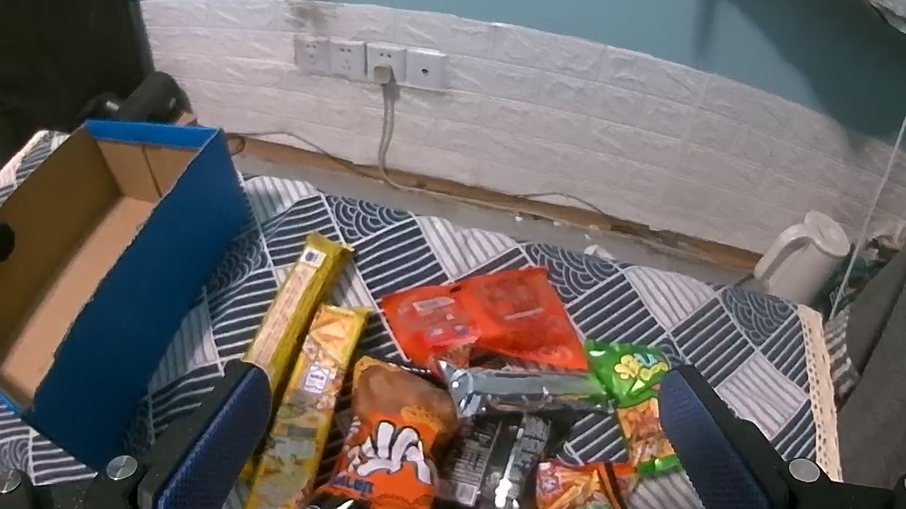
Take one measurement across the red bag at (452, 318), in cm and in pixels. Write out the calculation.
True span ≈ 15.5 cm
Edges: (386, 319), (569, 318)
Span in pixels = sqrt((569 - 386)^2 + (319 - 318)^2) = 183 px
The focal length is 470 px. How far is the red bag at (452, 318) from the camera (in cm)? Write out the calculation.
Distance from the camera = focal length * true span / span in pixels = 470 * 15.5 / 183 = 39.8 cm
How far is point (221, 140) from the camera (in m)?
0.397
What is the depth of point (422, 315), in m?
0.382
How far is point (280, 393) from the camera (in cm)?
31.9
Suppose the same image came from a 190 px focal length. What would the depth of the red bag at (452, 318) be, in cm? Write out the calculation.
Distance from the camera = focal length * true span / span in pixels = 190 * 15.5 / 183 = 16.1 cm
